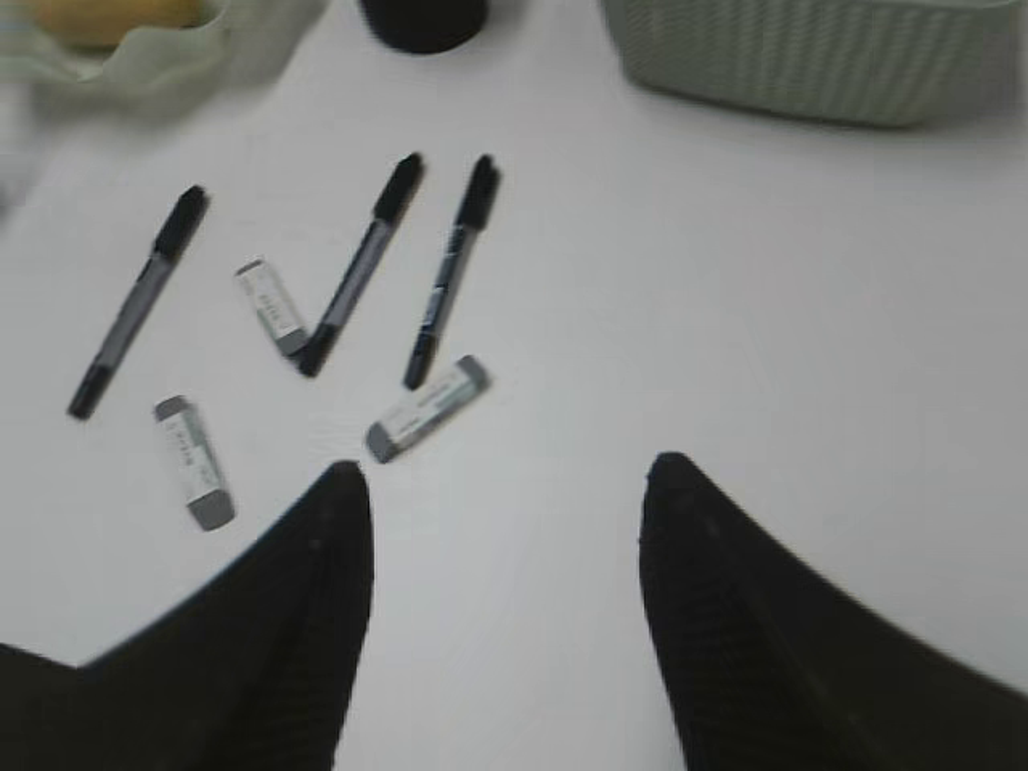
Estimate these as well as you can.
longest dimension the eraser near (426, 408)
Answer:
~0.061 meters
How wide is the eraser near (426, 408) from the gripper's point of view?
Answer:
~0.019 meters
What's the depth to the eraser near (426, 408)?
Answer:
~0.343 meters
